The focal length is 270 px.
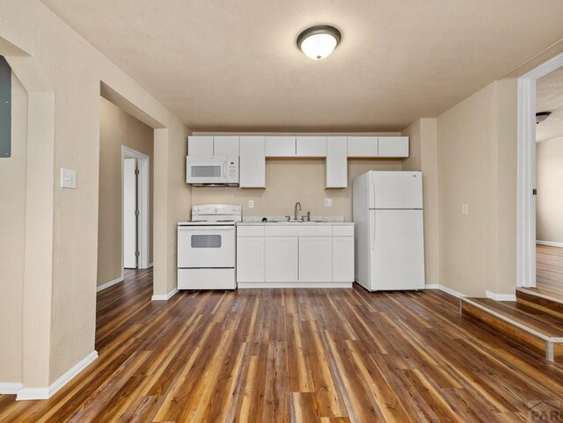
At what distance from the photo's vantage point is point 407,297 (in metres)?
3.37

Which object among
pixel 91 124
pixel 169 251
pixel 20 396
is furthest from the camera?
pixel 169 251

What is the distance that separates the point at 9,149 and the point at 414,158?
4.31 meters

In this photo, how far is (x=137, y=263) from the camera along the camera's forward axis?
507 centimetres

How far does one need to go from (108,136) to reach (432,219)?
15.7ft

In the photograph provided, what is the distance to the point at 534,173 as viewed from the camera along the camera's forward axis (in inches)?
106

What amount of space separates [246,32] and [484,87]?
258cm

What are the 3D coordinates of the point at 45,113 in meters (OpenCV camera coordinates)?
(-1.45, -0.61, 1.65)

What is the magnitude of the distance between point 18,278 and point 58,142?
2.86ft

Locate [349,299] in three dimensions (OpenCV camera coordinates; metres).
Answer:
(0.84, 1.09, 3.31)

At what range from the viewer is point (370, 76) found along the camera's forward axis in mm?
2578

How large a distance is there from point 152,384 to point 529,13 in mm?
3394

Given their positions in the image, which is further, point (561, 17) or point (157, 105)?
point (157, 105)

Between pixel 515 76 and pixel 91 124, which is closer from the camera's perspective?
pixel 91 124

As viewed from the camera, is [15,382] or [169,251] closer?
[15,382]

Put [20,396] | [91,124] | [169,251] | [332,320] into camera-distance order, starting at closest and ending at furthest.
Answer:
[20,396] < [91,124] < [332,320] < [169,251]

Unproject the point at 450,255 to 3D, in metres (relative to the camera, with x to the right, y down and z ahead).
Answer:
(2.21, 0.57, 3.50)

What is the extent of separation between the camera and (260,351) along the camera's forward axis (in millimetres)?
2064

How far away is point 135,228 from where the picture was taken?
16.4ft

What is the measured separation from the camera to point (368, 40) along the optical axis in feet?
6.63

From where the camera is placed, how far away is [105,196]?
3820 millimetres

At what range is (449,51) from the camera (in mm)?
2178

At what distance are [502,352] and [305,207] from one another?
2884mm
